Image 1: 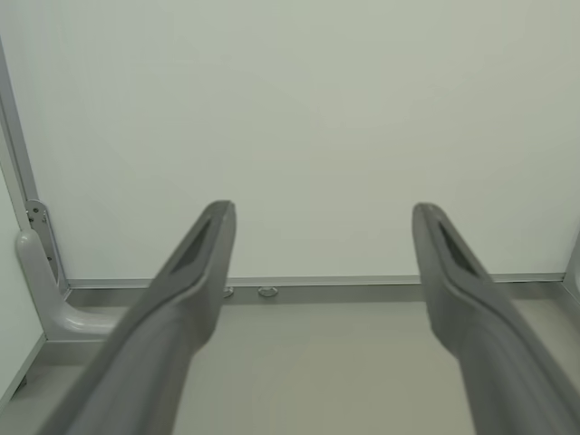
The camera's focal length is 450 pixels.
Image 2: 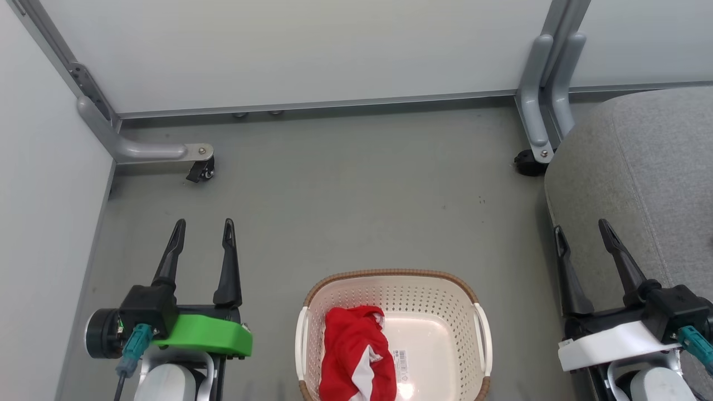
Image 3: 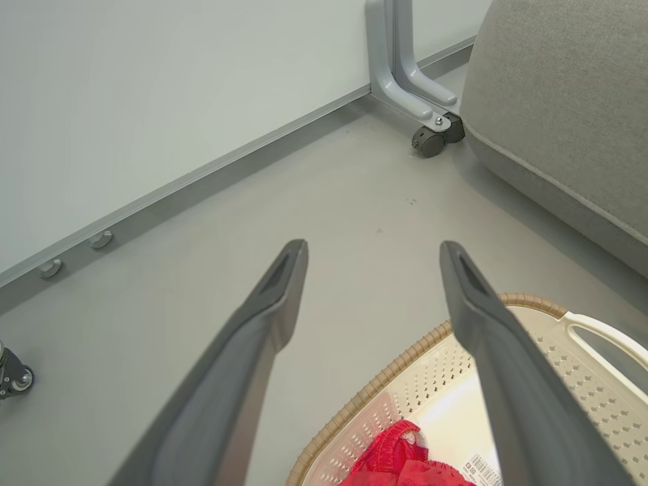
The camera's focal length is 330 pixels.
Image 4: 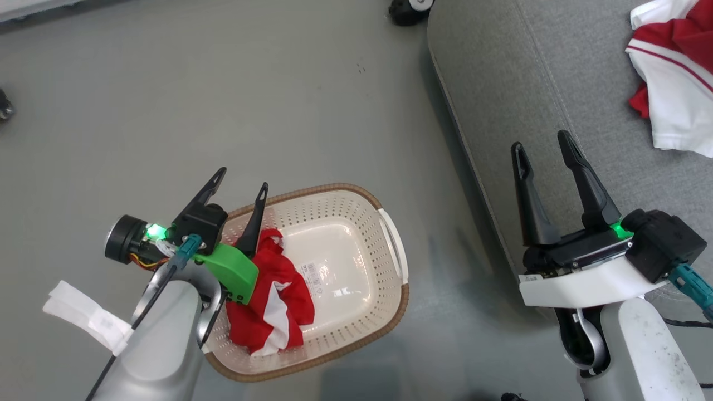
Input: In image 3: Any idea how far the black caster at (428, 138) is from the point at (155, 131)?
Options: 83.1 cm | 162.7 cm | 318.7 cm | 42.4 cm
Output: 42.4 cm
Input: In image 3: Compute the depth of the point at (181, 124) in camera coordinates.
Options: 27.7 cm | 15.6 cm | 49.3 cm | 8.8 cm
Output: 49.3 cm
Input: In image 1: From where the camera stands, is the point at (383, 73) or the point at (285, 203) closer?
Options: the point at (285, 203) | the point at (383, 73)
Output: the point at (383, 73)
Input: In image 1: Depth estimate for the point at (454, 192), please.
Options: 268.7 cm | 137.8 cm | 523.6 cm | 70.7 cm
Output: 70.7 cm
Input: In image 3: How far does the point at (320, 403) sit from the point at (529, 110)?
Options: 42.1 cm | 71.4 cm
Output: 42.1 cm
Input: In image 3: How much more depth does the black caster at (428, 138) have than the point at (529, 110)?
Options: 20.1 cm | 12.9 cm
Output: 20.1 cm
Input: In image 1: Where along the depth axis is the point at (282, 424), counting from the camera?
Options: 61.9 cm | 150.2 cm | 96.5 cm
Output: 61.9 cm
